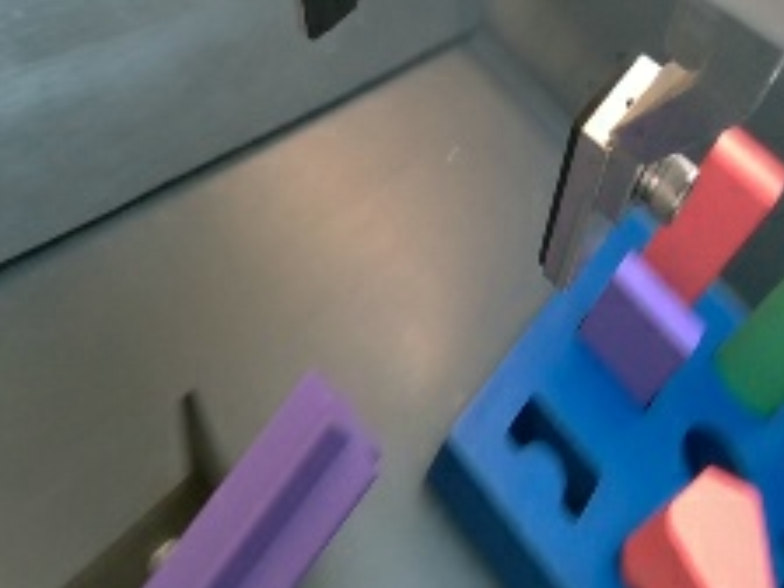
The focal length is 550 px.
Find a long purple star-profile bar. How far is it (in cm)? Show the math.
Location: (313, 463)
Opposite edges: (197, 516), (292, 587)
Apparent size = sqrt((292 - 197)^2 + (587 - 516)^2) = 119 px
Physical size: about 4.5 cm
Depth = focal length * physical size / apparent size = 550 * 4.5 / 119 = 20.8 cm
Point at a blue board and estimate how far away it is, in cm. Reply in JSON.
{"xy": [551, 463], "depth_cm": 30.4}
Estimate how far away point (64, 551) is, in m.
0.269
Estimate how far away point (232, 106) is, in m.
0.417
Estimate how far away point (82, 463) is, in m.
0.290
